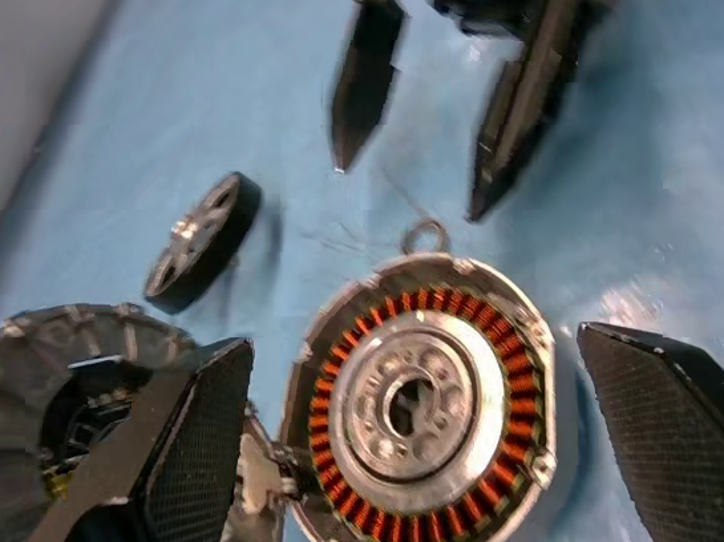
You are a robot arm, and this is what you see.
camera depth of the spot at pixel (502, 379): 13.5 centimetres
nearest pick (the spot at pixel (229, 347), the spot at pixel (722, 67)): the spot at pixel (229, 347)
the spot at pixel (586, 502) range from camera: 13.2 centimetres
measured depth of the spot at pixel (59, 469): 10.1 centimetres
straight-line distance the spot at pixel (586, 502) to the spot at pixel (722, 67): 14.1 centimetres
